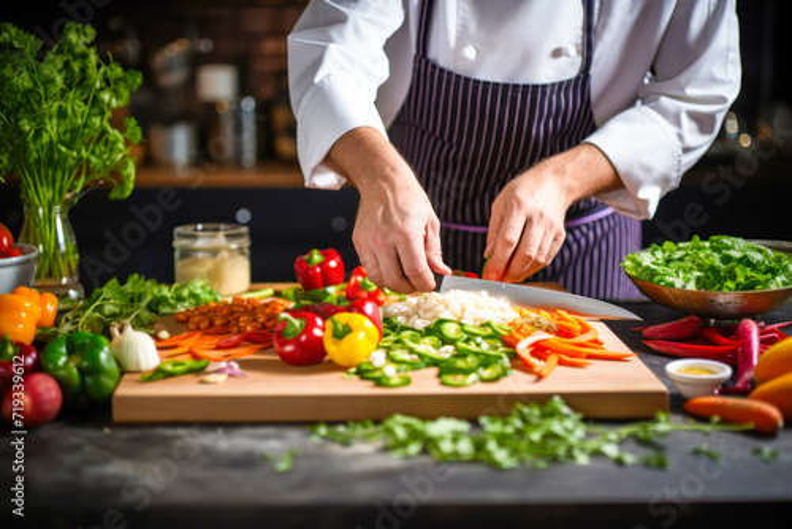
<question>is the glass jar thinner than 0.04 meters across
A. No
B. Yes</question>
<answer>A.</answer>
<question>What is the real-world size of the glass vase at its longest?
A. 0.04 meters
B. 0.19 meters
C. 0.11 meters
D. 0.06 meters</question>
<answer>C.</answer>
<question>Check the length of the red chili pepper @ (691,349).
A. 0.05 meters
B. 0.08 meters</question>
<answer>B.</answer>
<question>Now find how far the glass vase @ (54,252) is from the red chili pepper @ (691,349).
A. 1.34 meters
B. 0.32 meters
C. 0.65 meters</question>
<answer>C.</answer>
